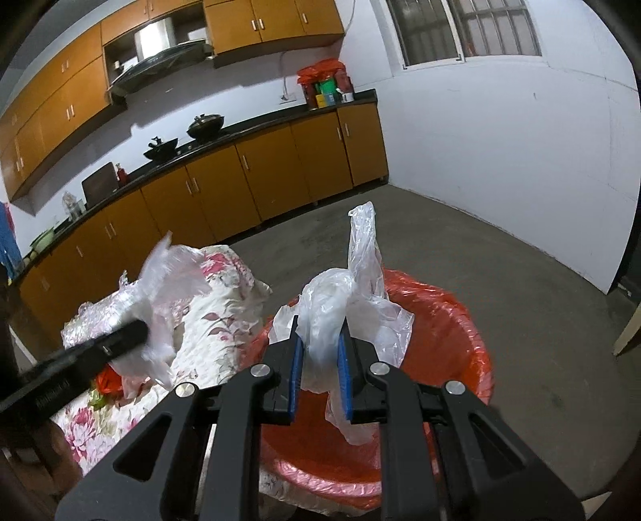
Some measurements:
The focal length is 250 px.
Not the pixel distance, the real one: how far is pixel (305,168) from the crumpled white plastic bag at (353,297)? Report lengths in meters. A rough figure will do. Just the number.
1.8
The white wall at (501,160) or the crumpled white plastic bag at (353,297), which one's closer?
crumpled white plastic bag
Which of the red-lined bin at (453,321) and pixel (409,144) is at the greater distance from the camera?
pixel (409,144)
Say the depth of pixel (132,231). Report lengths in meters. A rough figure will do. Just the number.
1.4
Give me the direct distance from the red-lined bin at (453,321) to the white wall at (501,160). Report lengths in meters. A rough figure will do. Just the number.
1.2
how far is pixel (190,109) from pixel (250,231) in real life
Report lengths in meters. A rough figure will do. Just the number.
1.3
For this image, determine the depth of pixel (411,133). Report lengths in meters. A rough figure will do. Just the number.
1.6
